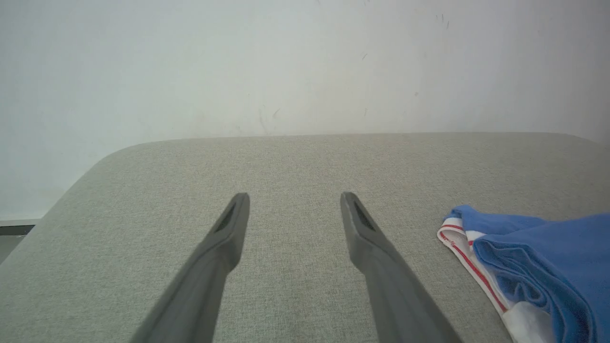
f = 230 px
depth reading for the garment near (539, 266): 17 centimetres
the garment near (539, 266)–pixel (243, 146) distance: 39 centimetres
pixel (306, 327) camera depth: 17 centimetres
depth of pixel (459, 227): 23 centimetres
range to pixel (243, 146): 42 centimetres
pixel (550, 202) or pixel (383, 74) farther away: pixel (383, 74)
